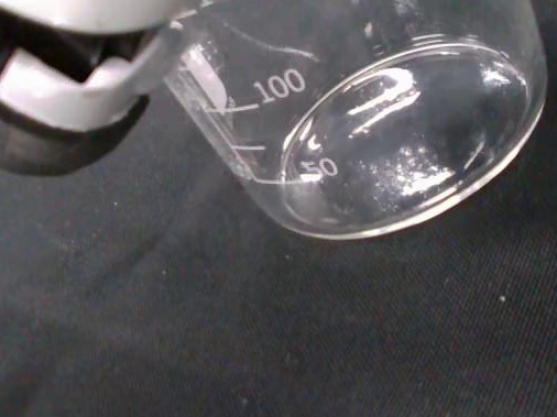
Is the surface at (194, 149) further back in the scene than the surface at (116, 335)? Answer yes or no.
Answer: yes
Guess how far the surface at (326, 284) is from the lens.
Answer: 13.2 centimeters
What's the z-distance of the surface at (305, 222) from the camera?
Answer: 14.6 centimeters
